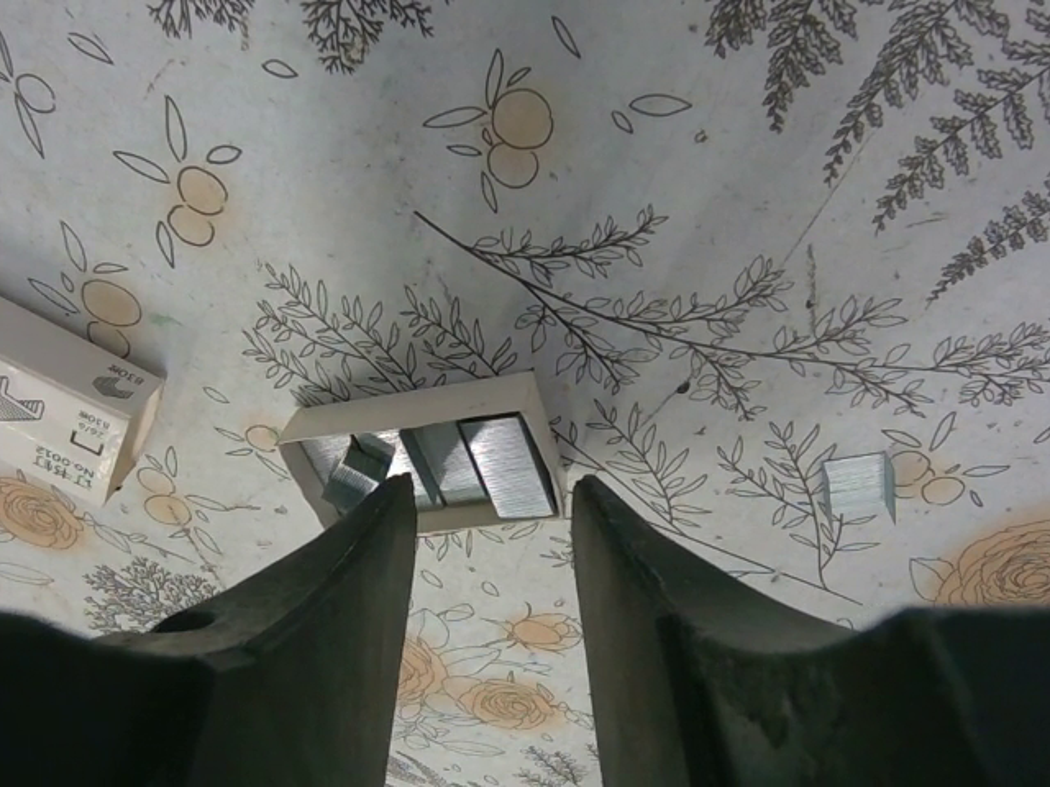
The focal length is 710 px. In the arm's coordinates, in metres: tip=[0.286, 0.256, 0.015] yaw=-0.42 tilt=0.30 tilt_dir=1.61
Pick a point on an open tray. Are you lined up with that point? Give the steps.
Open tray: at (425, 468)
Where the gripper would land: (491, 488)
Offset right in the picture ≈ -0.014 m
Offset up in the picture ≈ 0.002 m
Picture right, in the arm's axes = (cos(yaw), sin(yaw)) = (cos(-0.42), sin(-0.42)) = (0.913, -0.408)
Picture up, in the arm's axes = (-sin(yaw), cos(yaw)) = (0.408, 0.913)
Move = offset right × picture right + offset up × picture up = -0.014 × (0.913, -0.408) + 0.002 × (0.408, 0.913) = (-0.012, 0.008) m
Goal = tip + move = (0.286, 0.256) + (-0.012, 0.008) = (0.274, 0.264) m
Distance to move = √((-0.012)² + 0.008²) = 0.014 m
Lined up (within 0.02 m)? 0.014 < 0.02, so yes
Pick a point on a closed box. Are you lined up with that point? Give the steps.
Closed box: at (9, 386)
Where the gripper would land: (491, 488)
Offset right in the picture ≈ -0.098 m
Offset up in the picture ≈ 0.022 m
Picture right, in the arm's axes = (cos(yaw), sin(yaw)) = (cos(-0.42), sin(-0.42)) = (0.913, -0.408)
Picture up, in the arm's axes = (-sin(yaw), cos(yaw)) = (0.408, 0.913)
Move = offset right × picture right + offset up × picture up = -0.098 × (0.913, -0.408) + 0.022 × (0.408, 0.913) = (-0.080, 0.060) m
Goal = tip + move = (0.286, 0.256) + (-0.080, 0.060) = (0.206, 0.316) m
Distance to move = √((-0.080)² + 0.060²) = 0.100 m
Lined up (within 0.02 m)? 0.100 ≥ 0.02, so no
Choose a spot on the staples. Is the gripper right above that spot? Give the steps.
Staples: at (857, 484)
Where the gripper would land: (491, 488)
Offset right in the picture ≈ 0.077 m
Offset up in the picture ≈ -0.001 m
Picture right, in the arm's axes = (cos(yaw), sin(yaw)) = (cos(-0.42), sin(-0.42)) = (0.913, -0.408)
Picture up, in the arm's axes = (-sin(yaw), cos(yaw)) = (0.408, 0.913)
Move = offset right × picture right + offset up × picture up = 0.077 × (0.913, -0.408) + (-0.001) × (0.408, 0.913) = (0.070, -0.032) m
Goal = tip + move = (0.286, 0.256) + (0.070, -0.032) = (0.356, 0.224) m
Distance to move = √(0.070² + (-0.032)²) = 0.077 m
Lined up (within 0.02 m)? 0.077 ≥ 0.02, so no
